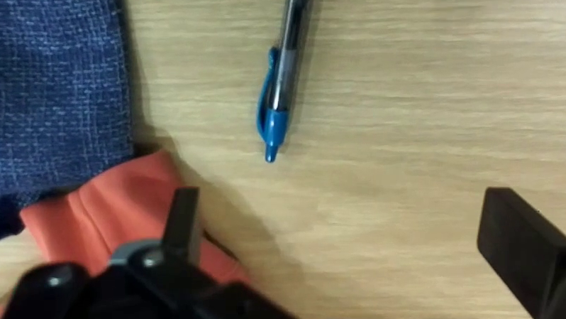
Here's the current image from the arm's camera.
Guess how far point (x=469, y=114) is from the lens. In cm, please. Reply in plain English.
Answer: Roughly 24.0 cm from the viewpoint.
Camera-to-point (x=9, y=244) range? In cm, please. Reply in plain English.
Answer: Around 29.8 cm.
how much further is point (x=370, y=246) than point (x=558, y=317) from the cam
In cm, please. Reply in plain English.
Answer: It's 18.4 cm farther away.
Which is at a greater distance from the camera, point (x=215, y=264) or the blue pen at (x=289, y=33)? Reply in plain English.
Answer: Point (x=215, y=264) lies farther out.
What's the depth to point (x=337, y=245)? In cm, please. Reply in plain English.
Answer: It's roughly 28.0 cm from the lens.
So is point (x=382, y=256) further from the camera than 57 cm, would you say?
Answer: no
